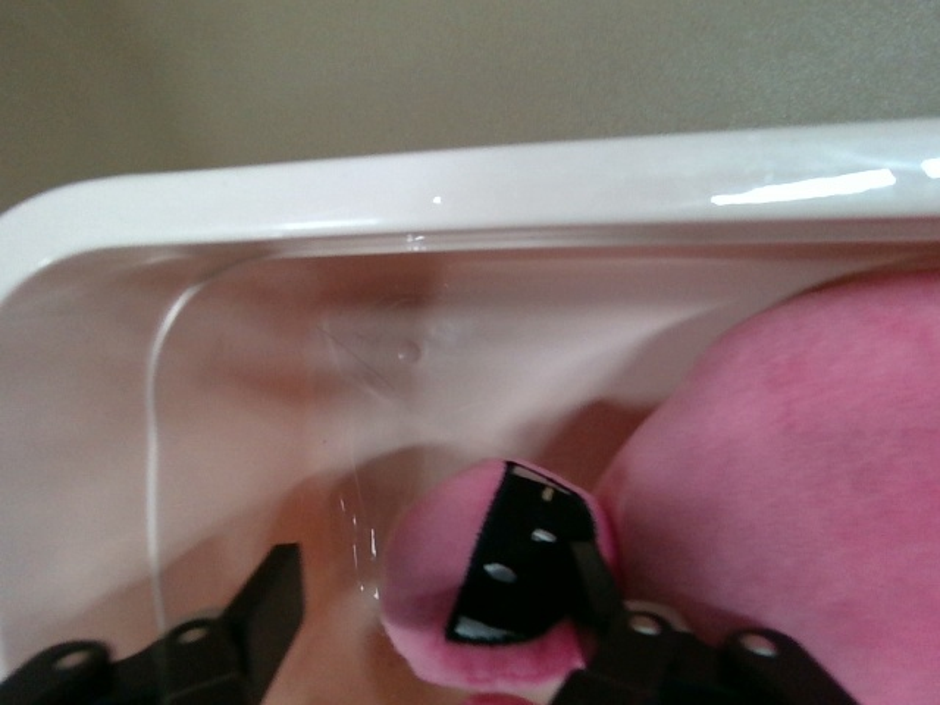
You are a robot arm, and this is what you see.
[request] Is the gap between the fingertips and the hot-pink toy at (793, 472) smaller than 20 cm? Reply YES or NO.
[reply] YES
